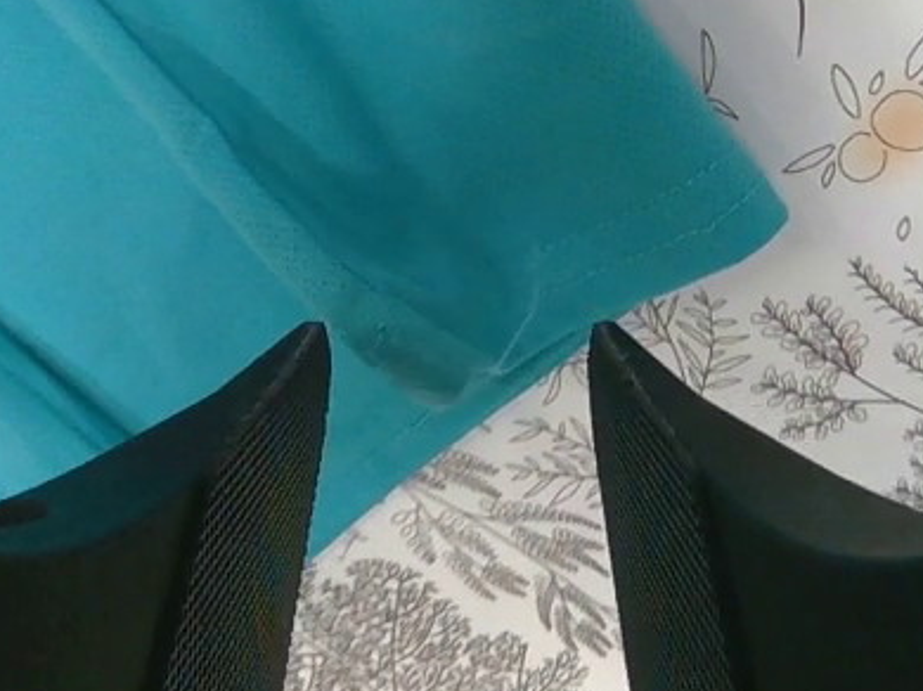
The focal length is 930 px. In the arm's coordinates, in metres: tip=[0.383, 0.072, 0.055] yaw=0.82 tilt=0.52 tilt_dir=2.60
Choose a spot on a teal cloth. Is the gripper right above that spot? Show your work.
Teal cloth: at (157, 24)
Going straight down, the gripper lands at: (485, 241)
Offset right in the image: about -0.065 m
Offset up in the image: about 0.043 m
Image right, in the arm's axes = (cos(yaw), sin(yaw)) = (cos(0.82), sin(0.82)) = (0.682, 0.731)
Image up, in the arm's axes = (-sin(yaw), cos(yaw)) = (-0.731, 0.682)
Move = offset right * image right + offset up * image up = -0.065 * (0.682, 0.731) + 0.043 * (-0.731, 0.682) = (-0.076, -0.018) m
Target = tip + move = (0.383, 0.072) + (-0.076, -0.018) = (0.307, 0.054) m
Length of the move = sqrt((-0.076)^2 + (-0.018)^2) = 0.078 m
Lined up (within 0.02 m)? 0.078 >= 0.02, so no
